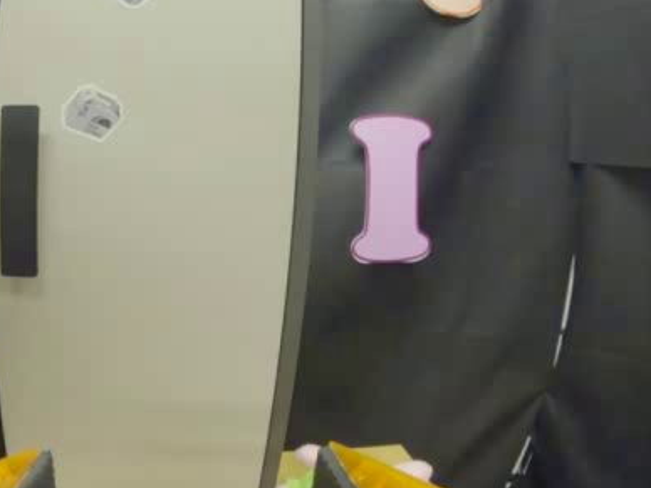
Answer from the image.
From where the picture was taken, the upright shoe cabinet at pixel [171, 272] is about 40.8cm away.
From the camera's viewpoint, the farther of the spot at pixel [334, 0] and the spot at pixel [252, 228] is the spot at pixel [334, 0].
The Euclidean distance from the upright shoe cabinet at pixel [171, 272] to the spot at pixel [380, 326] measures 72.7cm.
